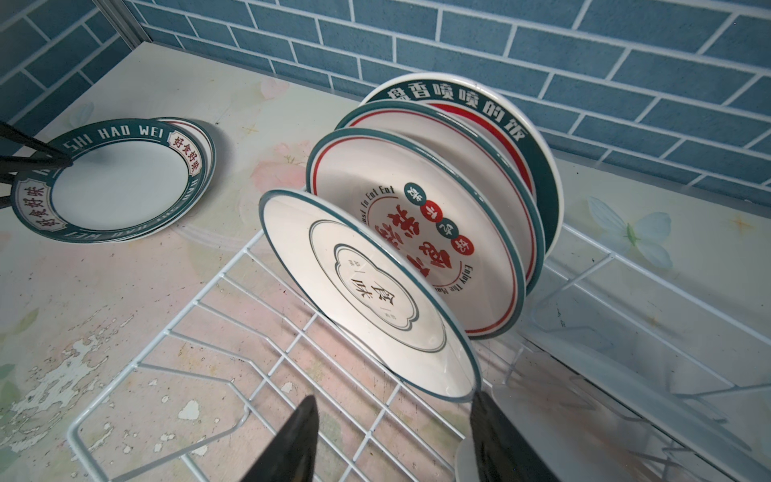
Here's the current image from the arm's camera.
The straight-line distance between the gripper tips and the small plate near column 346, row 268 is 4.9 inches.
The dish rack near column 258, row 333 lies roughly 10.5 inches from the fingertips.
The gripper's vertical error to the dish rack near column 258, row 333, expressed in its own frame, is 5.2 inches down.
